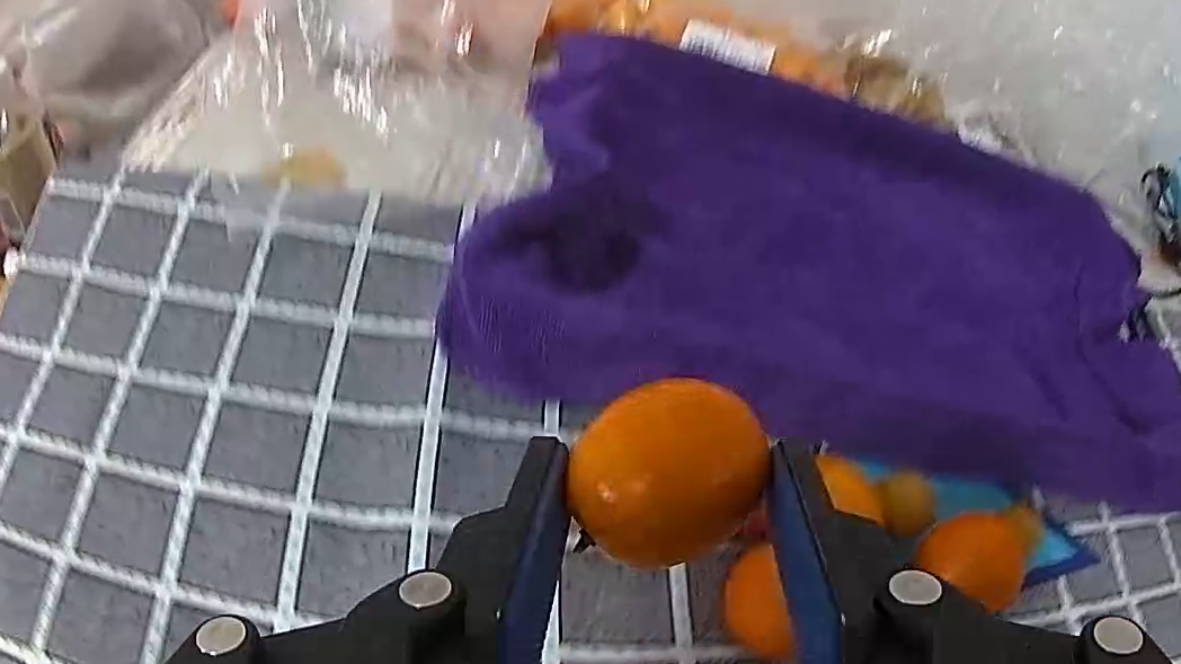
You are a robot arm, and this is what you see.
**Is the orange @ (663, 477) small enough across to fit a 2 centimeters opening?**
no

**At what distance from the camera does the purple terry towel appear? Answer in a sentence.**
In this image, the depth of the purple terry towel is roughly 32.8 centimeters.

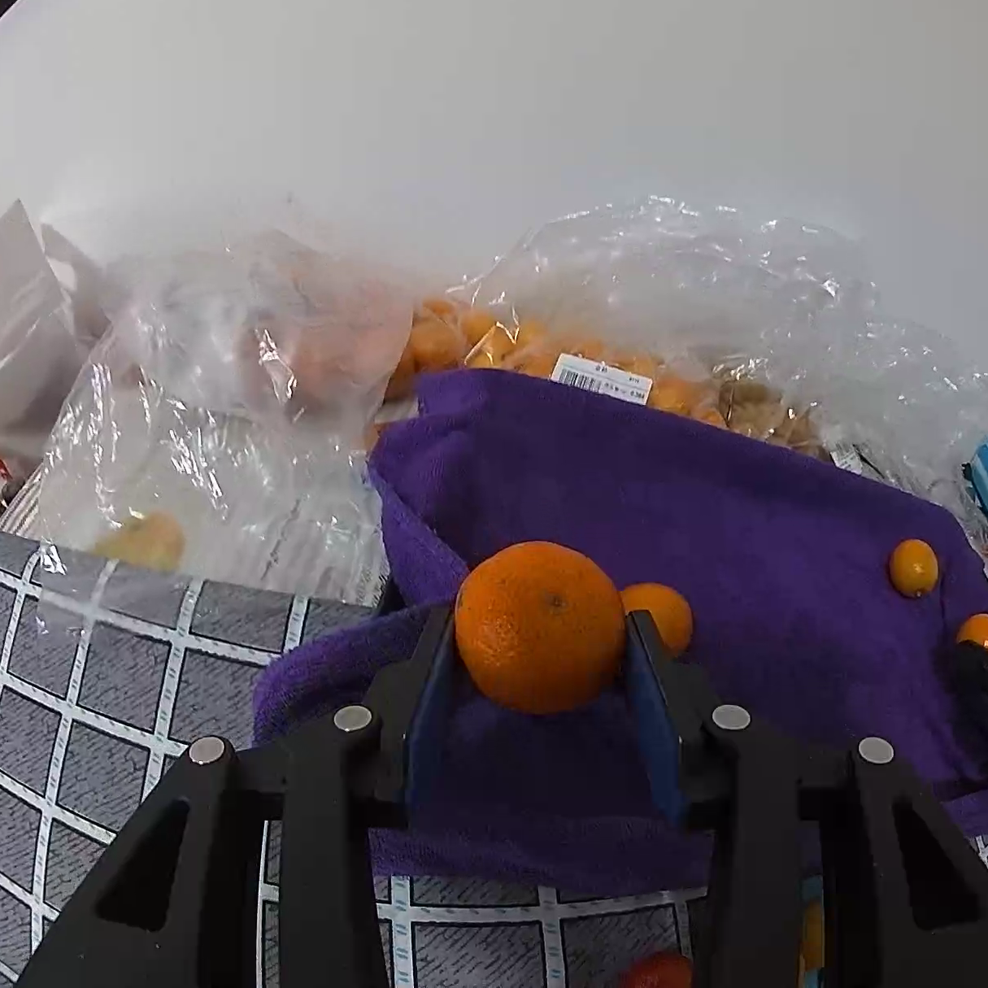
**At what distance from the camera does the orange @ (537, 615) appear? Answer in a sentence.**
In this image, the depth of the orange @ (537, 615) is roughly 10.1 centimeters.

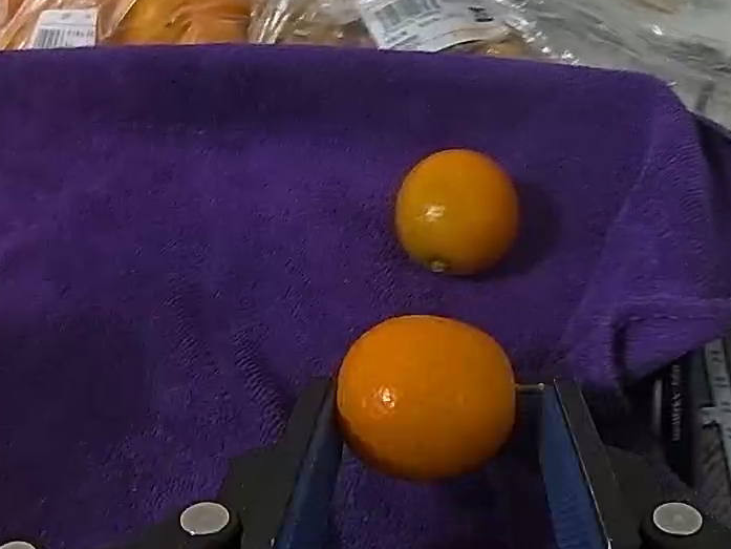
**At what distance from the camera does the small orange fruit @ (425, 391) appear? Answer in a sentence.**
In this image, the depth of the small orange fruit @ (425, 391) is roughly 10.5 centimeters.

